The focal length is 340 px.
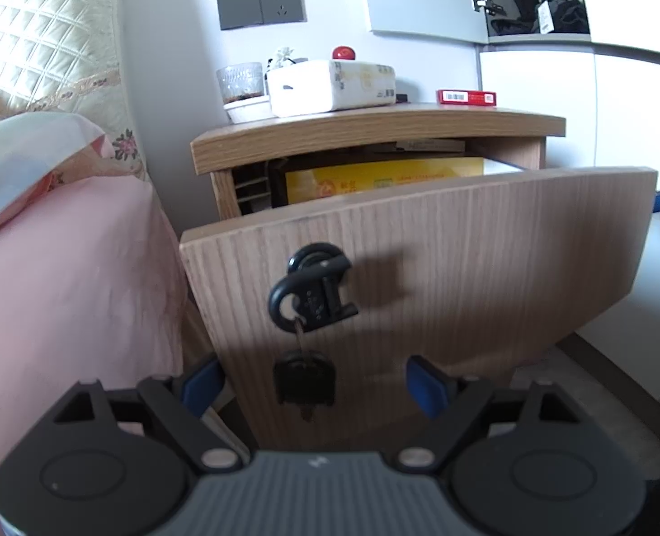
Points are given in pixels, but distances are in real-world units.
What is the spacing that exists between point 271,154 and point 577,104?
0.686 m

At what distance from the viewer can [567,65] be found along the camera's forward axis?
48.1cm

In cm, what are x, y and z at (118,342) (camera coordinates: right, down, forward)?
(-14.7, 5.0, 19.5)

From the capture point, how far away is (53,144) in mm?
235

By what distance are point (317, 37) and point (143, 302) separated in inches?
24.84

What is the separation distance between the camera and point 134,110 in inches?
20.48

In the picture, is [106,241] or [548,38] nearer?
[106,241]

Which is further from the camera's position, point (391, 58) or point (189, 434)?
point (391, 58)

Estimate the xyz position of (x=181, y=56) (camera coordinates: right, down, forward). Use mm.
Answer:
(-288, -421, 514)

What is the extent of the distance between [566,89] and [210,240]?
785mm

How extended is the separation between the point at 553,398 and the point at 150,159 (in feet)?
2.314

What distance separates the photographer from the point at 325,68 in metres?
0.286

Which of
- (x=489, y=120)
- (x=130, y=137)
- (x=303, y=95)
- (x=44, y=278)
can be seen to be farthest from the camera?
(x=130, y=137)

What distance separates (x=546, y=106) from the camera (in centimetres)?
58.7

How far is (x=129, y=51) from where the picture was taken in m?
0.466

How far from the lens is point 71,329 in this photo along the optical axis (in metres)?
0.149

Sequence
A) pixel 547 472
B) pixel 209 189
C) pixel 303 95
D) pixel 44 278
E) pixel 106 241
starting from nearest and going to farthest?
pixel 547 472
pixel 44 278
pixel 106 241
pixel 303 95
pixel 209 189

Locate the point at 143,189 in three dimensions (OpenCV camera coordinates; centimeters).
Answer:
(-25.7, -11.2, 40.3)

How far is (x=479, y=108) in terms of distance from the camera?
11.87 inches

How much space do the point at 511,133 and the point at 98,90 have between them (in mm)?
581

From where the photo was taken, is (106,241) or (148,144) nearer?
(106,241)

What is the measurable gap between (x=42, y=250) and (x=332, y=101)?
287 mm

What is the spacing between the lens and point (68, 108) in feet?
1.193
